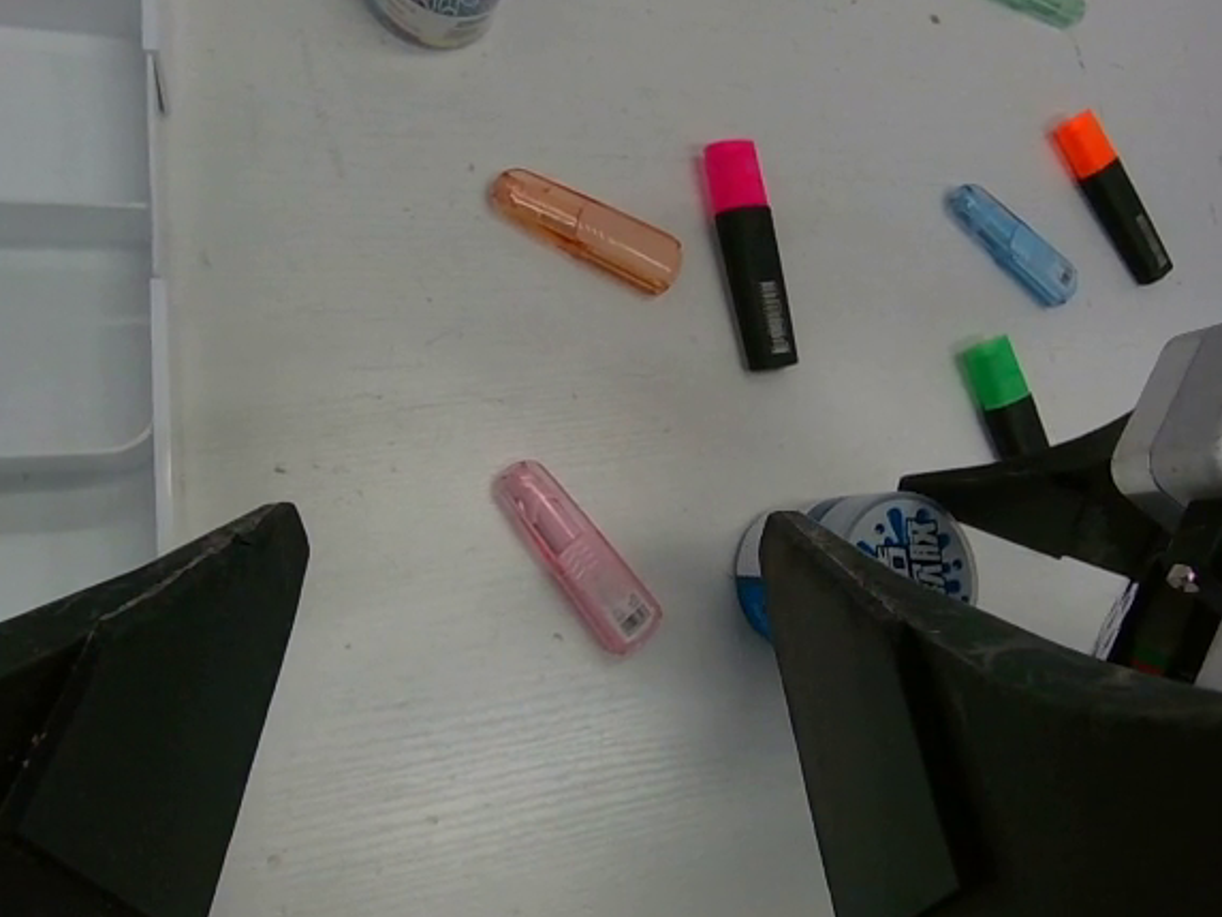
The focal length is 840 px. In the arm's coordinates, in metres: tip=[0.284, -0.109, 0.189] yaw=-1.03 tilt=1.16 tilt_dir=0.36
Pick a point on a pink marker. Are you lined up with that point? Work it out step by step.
Pink marker: at (575, 556)
Where the gripper would land if lowered vertically: (370, 582)
Error right in the picture ≈ 0.074 m
Error up in the picture ≈ 0.010 m
Picture right, in the arm's axes = (cos(yaw), sin(yaw)) = (cos(-1.03), sin(-1.03)) = (0.515, -0.857)
Picture up, in the arm's axes = (-sin(yaw), cos(yaw)) = (0.857, 0.515)
Move = error right × picture right + error up × picture up = 0.074 × (0.515, -0.857) + 0.010 × (0.857, 0.515) = (0.047, -0.058) m
New position = tip + move = (0.284, -0.109) + (0.047, -0.058) = (0.331, -0.167) m
Length of the move = √(0.047² + (-0.058)²) = 0.075 m
Lined up (within 0.02 m)? 0.075 ≥ 0.02, so no
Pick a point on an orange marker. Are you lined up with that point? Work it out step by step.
Orange marker: at (584, 231)
Where the gripper would land if lowered vertically: (370, 582)
Error right in the picture ≈ 0.076 m
Error up in the picture ≈ 0.142 m
Picture right, in the arm's axes = (cos(yaw), sin(yaw)) = (cos(-1.03), sin(-1.03)) = (0.515, -0.857)
Picture up, in the arm's axes = (-sin(yaw), cos(yaw)) = (0.857, 0.515)
Move = error right × picture right + error up × picture up = 0.076 × (0.515, -0.857) + 0.142 × (0.857, 0.515) = (0.161, 0.008) m
New position = tip + move = (0.284, -0.109) + (0.161, 0.008) = (0.445, -0.101) m
Length of the move = √(0.161² + 0.008²) = 0.161 m
Lined up (within 0.02 m)? 0.161 ≥ 0.02, so no
